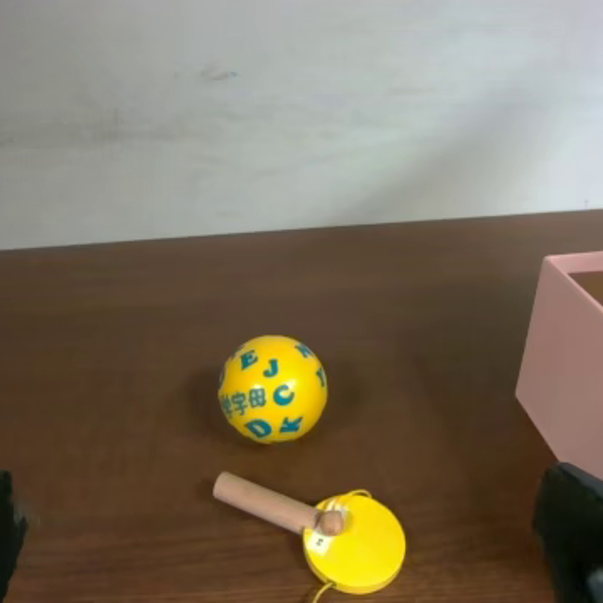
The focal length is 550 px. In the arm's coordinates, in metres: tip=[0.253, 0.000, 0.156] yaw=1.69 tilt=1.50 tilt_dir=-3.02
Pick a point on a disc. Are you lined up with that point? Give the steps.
Disc: pixel (357, 558)
Spot straight below the gripper: below the image
Error right in the image ≈ 0.027 m
Error up in the image ≈ 0.096 m
Image right, in the arm's axes = (cos(yaw), sin(yaw)) = (cos(1.69), sin(1.69)) = (-0.119, 0.993)
Image up, in the arm's axes = (-sin(yaw), cos(yaw)) = (-0.993, -0.119)
Move = error right × image right + error up × image up = 0.027 × (-0.119, 0.993) + 0.096 × (-0.993, -0.119) = (-0.099, 0.015) m
Target = tip + move = (0.253, 0.000) + (-0.099, 0.015) = (0.154, 0.015) m
Length of the move = √((-0.099)² + 0.015²) = 0.100 m
Lined up (within 0.02 m)? 0.100 ≥ 0.02, so no
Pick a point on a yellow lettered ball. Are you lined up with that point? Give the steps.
Yellow lettered ball: pixel (272, 391)
Spot straight below the gripper: below the image
Error right in the image ≈ -0.013 m
Error up in the image ≈ 0.184 m
Image right, in the arm's axes = (cos(yaw), sin(yaw)) = (cos(1.69), sin(1.69)) = (-0.119, 0.993)
Image up, in the arm's axes = (-sin(yaw), cos(yaw)) = (-0.993, -0.119)
Move = error right × image right + error up × image up = -0.013 × (-0.119, 0.993) + 0.184 × (-0.993, -0.119) = (-0.181, -0.035) m
Target = tip + move = (0.253, 0.000) + (-0.181, -0.035) = (0.072, -0.035) m
Length of the move = √((-0.181)² + (-0.035)²) = 0.184 m
Lined up (within 0.02 m)? 0.184 ≥ 0.02, so no
